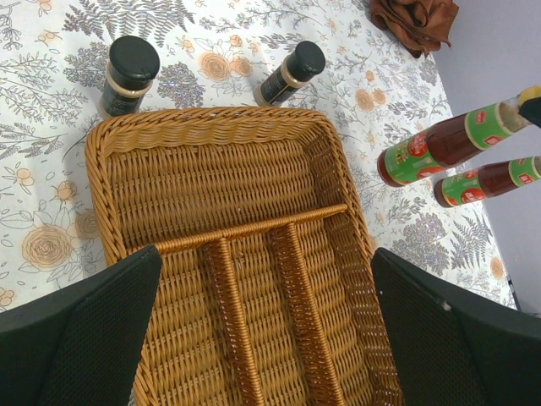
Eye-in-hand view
Jaw opening for the black cap at pixel column 132, row 52, in cm? No need to be exact.
=> Around 4 cm.
What is the distance between the camera and the cloth at pixel column 418, row 20, in cm? No need to be exact.
=> Around 67 cm.
Which one's further back, the black cap at pixel column 132, row 52 or the wicker tray at pixel column 221, row 182?
=> The wicker tray.
